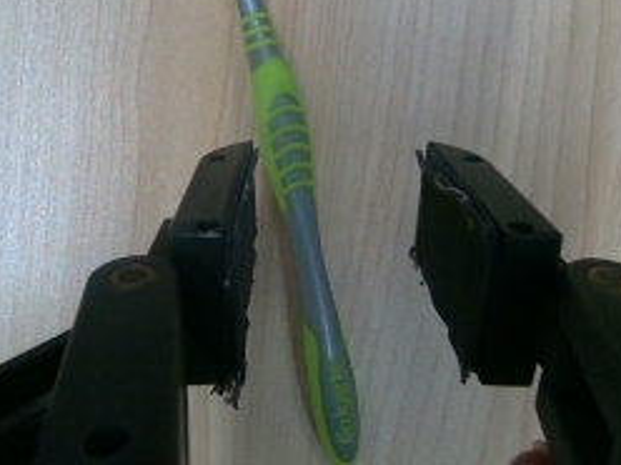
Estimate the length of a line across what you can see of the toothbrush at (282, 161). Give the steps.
Physical size: about 1.1 cm
Opposite edges: (267, 165), (311, 156)
Size in pixels = sqrt((311 - 267)^2 + (165 - 156)^2) = 45 px
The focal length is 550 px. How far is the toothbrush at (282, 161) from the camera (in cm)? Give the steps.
Depth = focal length * physical size / size in pixels = 550 * 1.1 / 45 = 13.4 cm
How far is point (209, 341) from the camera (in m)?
0.077
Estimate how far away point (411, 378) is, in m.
0.162
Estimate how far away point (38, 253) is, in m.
0.141
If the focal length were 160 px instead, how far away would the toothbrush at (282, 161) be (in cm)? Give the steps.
Depth = focal length * physical size / size in pixels = 160 * 1.1 / 45 = 3.9 cm
